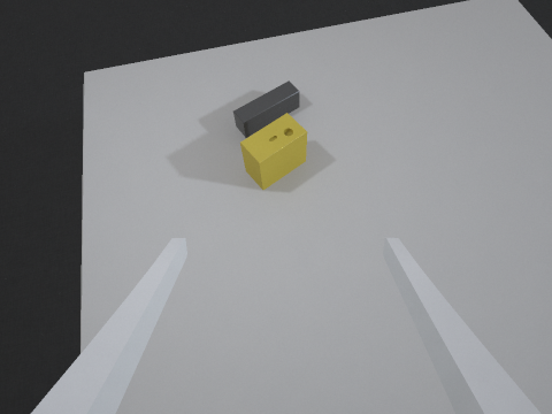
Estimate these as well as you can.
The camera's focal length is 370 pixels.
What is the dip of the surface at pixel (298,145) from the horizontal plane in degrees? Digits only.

89

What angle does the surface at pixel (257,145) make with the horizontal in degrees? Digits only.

0

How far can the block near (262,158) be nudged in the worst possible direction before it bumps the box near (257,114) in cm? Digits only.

3.8

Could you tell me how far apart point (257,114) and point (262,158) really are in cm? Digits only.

8.7

